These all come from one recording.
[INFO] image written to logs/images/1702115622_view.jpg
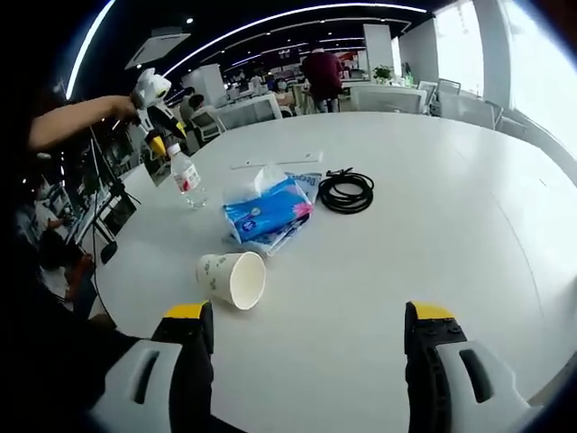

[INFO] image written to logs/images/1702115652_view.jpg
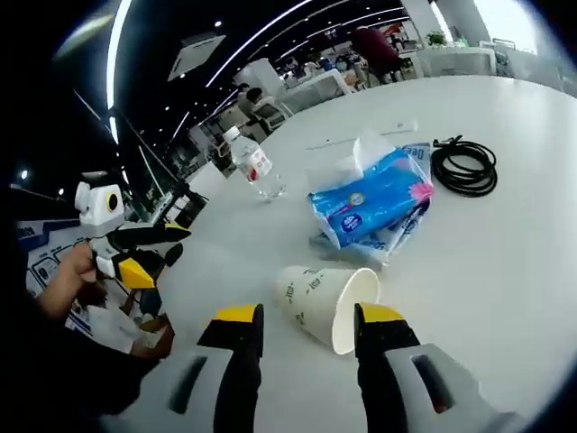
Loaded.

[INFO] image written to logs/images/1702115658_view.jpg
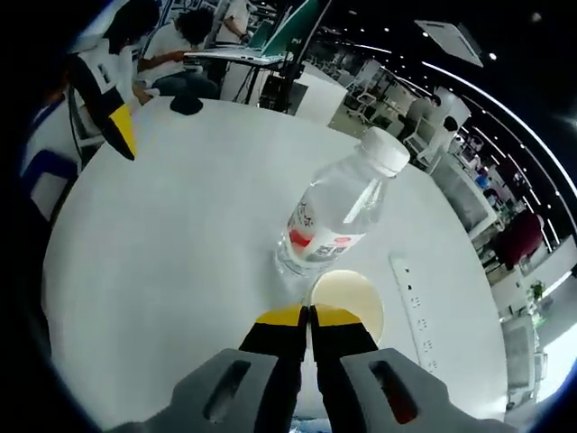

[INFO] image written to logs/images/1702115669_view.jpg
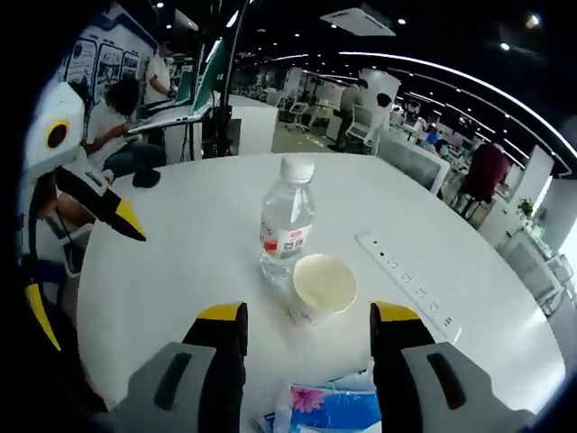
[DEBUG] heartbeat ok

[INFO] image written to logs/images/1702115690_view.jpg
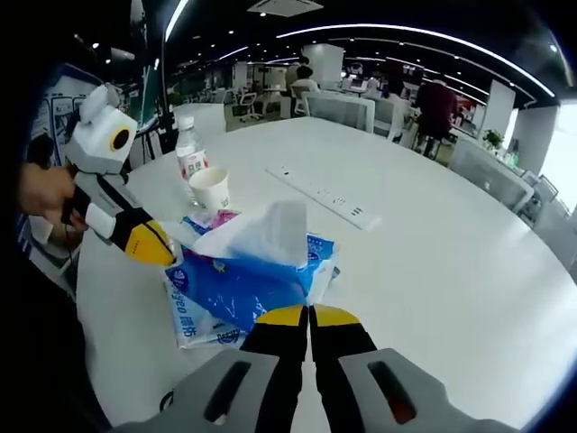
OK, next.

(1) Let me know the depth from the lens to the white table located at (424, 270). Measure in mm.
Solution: 267 mm.
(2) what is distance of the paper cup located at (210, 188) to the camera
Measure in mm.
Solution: 272 mm.
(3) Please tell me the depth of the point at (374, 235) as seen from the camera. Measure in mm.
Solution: 326 mm.
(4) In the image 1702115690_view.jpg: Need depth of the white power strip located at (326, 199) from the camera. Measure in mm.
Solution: 397 mm.
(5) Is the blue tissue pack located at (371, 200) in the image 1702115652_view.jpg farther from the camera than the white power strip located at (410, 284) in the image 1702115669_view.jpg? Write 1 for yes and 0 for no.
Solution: 0
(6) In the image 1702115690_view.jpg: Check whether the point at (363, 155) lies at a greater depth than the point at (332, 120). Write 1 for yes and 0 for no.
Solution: 0
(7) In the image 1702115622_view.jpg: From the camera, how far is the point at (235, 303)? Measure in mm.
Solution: 210 mm.
